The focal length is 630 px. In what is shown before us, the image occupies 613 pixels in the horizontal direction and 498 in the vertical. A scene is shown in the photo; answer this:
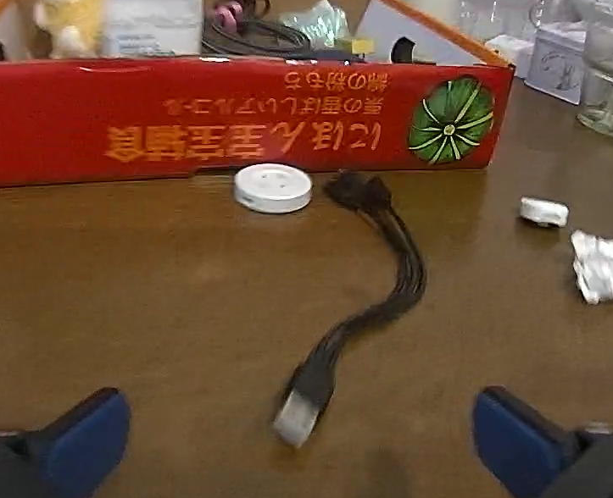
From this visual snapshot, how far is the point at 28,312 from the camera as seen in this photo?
0.239 metres

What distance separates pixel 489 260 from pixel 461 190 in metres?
0.072

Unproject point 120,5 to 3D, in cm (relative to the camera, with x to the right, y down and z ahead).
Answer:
(-11.7, -15.4, 36.8)

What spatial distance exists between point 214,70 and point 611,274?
22.2 centimetres

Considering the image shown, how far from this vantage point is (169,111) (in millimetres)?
316

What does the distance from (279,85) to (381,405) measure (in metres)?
0.180

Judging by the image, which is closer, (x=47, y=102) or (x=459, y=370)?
(x=459, y=370)

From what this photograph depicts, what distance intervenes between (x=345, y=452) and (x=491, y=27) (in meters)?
0.635

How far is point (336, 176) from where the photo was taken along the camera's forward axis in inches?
14.05

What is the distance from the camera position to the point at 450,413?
0.219 meters

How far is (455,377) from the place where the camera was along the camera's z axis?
23.5 cm

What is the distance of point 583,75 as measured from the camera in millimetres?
504

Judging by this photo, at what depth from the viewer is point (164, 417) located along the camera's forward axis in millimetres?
204

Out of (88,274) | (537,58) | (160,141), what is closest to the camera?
(88,274)

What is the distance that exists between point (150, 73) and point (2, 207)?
103 millimetres

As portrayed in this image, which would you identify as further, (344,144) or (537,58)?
(537,58)

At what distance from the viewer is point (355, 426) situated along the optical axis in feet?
0.689

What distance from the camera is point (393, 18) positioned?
49.8 centimetres

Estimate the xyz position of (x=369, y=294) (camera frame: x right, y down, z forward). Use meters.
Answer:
(0.027, 0.020, 0.273)

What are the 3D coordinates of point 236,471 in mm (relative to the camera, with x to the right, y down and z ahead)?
(-22, 70, 189)

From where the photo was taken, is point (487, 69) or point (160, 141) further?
point (487, 69)

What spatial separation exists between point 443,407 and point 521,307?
0.266 ft

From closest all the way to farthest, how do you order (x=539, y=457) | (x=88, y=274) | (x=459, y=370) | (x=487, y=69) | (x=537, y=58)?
(x=539, y=457) < (x=459, y=370) < (x=88, y=274) < (x=487, y=69) < (x=537, y=58)
